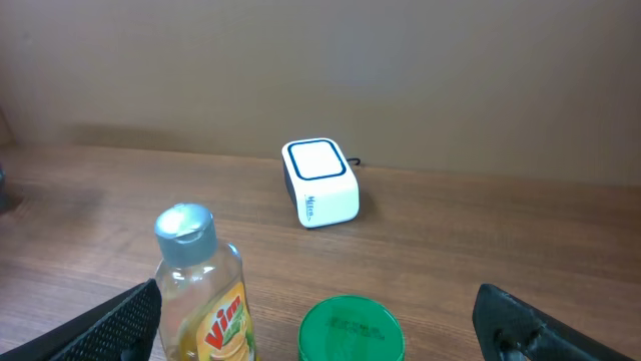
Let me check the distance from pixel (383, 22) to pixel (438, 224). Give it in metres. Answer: 0.330 meters
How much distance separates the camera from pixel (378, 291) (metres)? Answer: 0.344 meters
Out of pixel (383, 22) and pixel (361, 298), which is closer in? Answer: pixel (361, 298)
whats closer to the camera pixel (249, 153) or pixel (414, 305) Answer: pixel (414, 305)
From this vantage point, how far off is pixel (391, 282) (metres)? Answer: 0.356 meters
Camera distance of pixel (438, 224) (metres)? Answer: 0.454 meters
